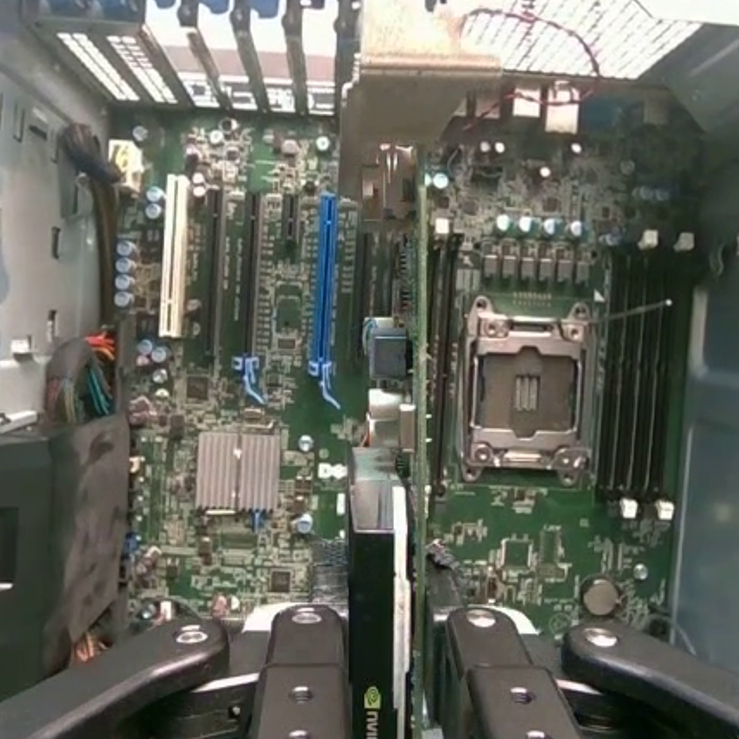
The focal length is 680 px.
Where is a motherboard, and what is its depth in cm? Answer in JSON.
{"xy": [294, 332], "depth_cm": 37.7}
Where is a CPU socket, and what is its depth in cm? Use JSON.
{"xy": [525, 361], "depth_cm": 37.8}
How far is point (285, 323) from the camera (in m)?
0.375
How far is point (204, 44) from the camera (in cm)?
28.3
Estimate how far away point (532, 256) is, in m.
0.378
